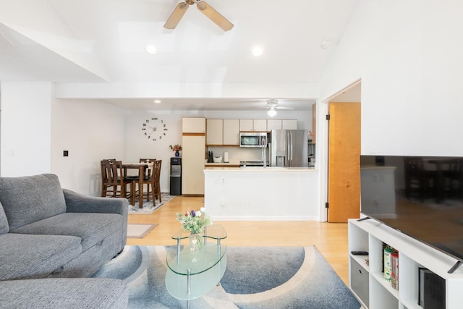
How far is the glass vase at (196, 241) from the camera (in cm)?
203.5
